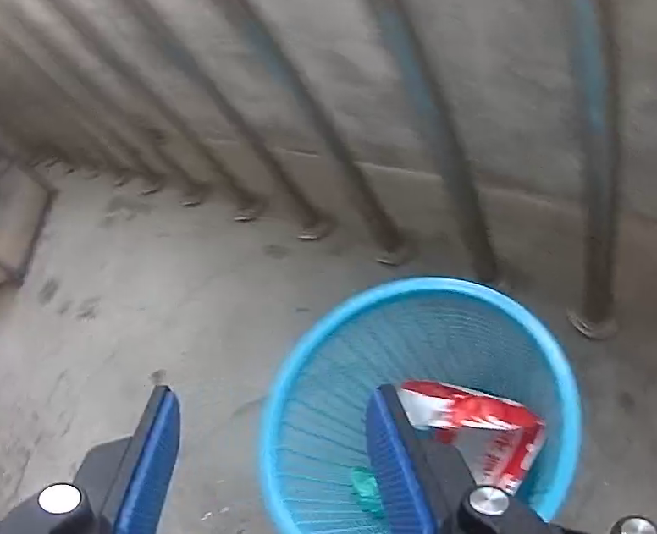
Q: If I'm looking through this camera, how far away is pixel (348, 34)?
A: 571 millimetres
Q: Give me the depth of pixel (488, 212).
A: 687 millimetres
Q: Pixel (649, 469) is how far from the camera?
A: 443 millimetres
